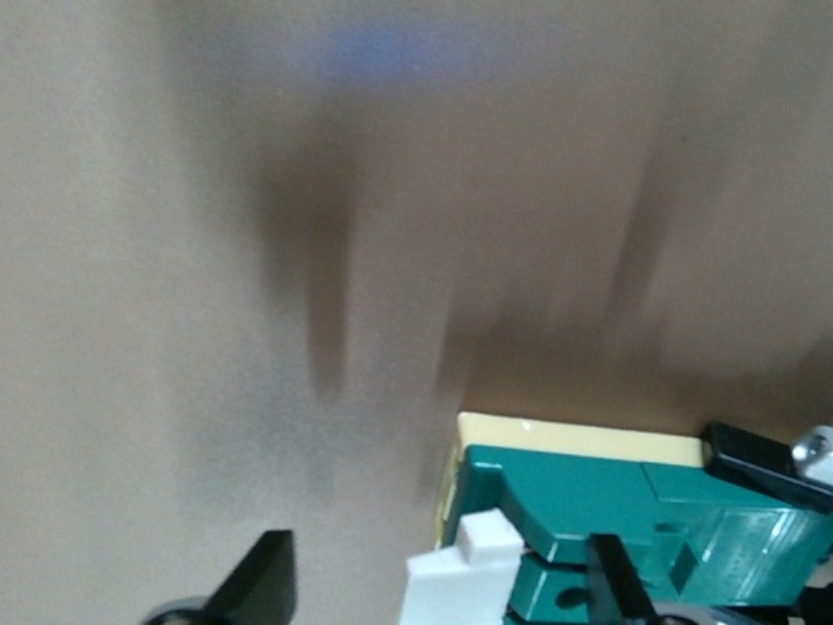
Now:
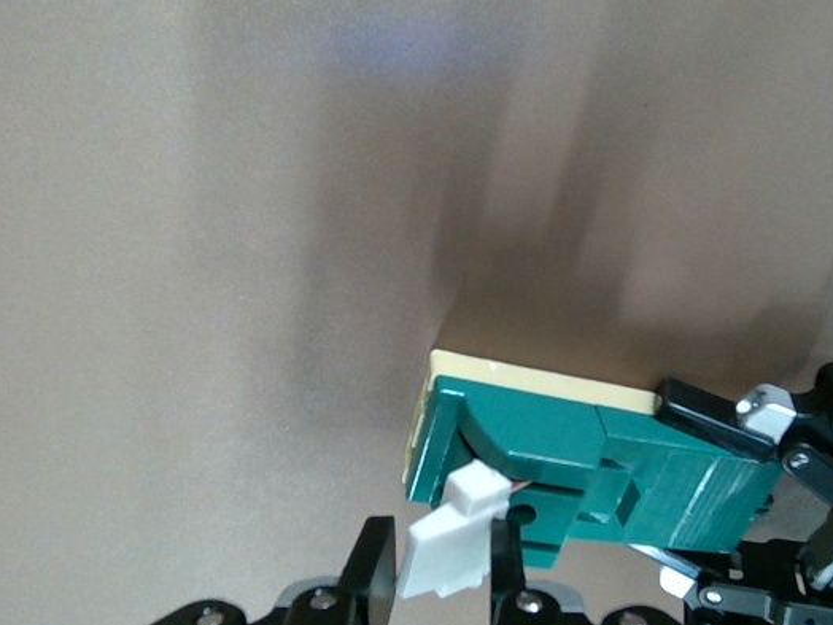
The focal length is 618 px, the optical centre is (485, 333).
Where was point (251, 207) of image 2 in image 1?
[251, 273]
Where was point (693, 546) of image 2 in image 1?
[751, 601]
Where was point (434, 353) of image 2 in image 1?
[462, 417]
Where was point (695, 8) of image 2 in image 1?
[740, 25]
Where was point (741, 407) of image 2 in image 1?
[798, 453]
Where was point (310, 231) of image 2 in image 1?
[318, 295]
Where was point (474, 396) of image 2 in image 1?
[511, 467]
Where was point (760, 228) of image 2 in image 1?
[813, 258]
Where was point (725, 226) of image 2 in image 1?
[775, 259]
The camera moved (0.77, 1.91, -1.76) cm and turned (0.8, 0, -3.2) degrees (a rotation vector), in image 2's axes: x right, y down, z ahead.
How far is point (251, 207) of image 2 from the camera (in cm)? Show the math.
In image 1: (251, 273)
Lens distortion: small
Without the rotation = (251, 273) rotated by (-0.8, 0, 3.2) degrees = (255, 269)
Shift in y = 269 - 207 = 62 px
Pixels from centre = 269 - 333 = -64 px
Depth = (focal length * move down - pixels from centre * move ahead) / shift = (618 * 1.91 - (-64) * (-1.76)) / 62 = (1180.38 - 112.64) / 62 = 1067.74 / 62 = 17.2 cm
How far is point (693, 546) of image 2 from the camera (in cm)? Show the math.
In image 1: (751, 601)
Lens distortion: small
Without the rotation = (751, 601) rotated by (-0.8, 0, 3.2) degrees = (737, 626)
Shift in y = 626 - 546 = 80 px
Pixels from centre = 626 - 333 = 293 px
Depth = (focal length * move down - pixels from centre * move ahead) / shift = (618 * 1.91 - 293 * (-1.76)) / 80 = (1180.38 - (-515.68)) / 80 = 1696.06 / 80 = 21.2 cm
